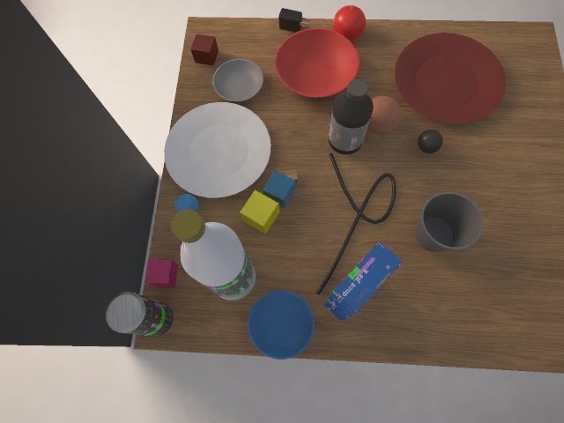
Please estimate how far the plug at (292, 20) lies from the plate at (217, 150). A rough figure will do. approximately 310 millimetres
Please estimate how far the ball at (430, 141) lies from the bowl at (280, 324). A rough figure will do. approximately 404 millimetres
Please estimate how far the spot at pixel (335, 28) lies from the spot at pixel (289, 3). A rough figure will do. approximately 1396 millimetres
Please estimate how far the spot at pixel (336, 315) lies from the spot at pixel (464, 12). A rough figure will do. approximately 1917 millimetres
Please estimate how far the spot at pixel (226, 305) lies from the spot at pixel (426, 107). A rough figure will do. approximately 514 millimetres
